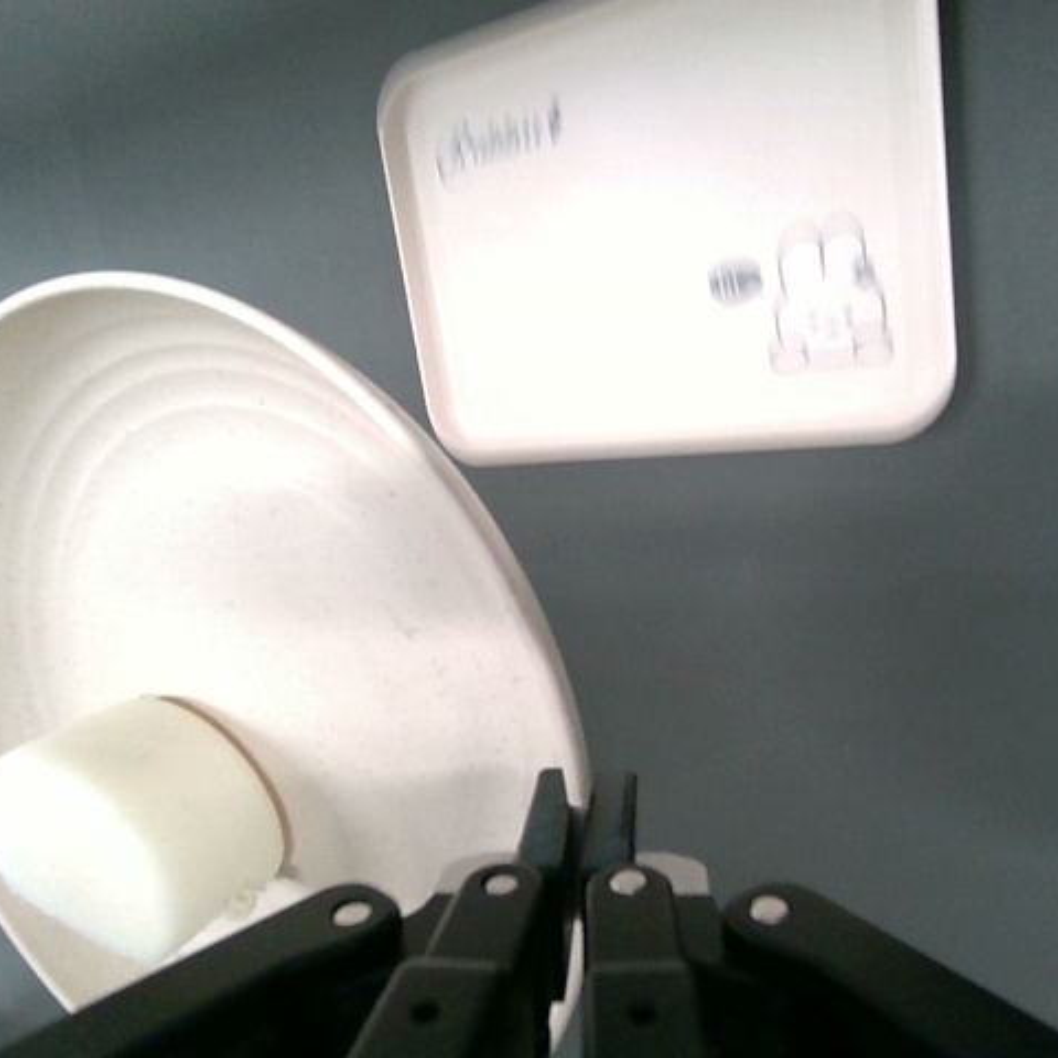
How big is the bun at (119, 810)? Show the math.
True size ~ 5.3 cm
Endpoints: (60, 727), (202, 927)
Size in pixels = sqrt((202 - 60)**2 + (927 - 727)**2) = 245 px
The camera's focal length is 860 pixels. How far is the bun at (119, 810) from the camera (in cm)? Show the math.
Distance = focal length * true size / size in pixels = 860 * 5.3 / 245 = 18.6 cm
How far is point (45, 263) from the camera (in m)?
0.66
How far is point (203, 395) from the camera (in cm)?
16.9
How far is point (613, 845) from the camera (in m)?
0.13
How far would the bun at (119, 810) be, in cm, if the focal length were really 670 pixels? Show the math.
Distance = focal length * true size / size in pixels = 670 * 5.3 / 245 = 14.5 cm
